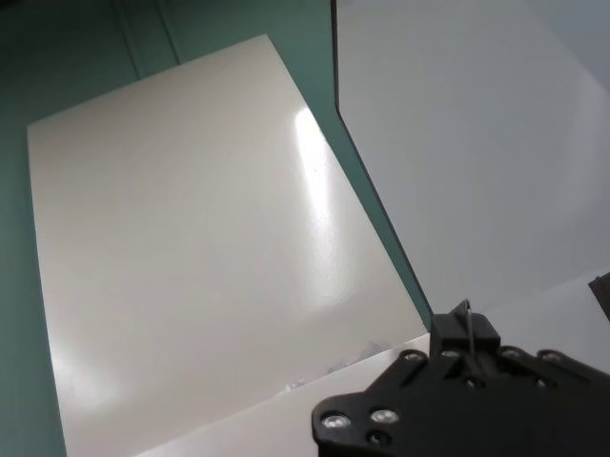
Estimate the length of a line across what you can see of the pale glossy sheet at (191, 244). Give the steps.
Physical span ≈ 84.6 cm
Opposite edges: (45, 306), (346, 179)
Span in pixels = √((346 − 45)² + (306 − 179)²) = 327 px
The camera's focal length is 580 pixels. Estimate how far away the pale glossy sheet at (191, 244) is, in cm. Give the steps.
Depth = focal length × physical span / span in pixels = 580 × 84.6 / 327 = 150.1 cm
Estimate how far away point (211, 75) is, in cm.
187.8
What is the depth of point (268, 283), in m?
1.412
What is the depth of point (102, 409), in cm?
129.1
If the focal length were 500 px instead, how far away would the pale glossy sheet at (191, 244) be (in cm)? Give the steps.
Depth = focal length × physical span / span in pixels = 500 × 84.6 / 327 = 129.4 cm
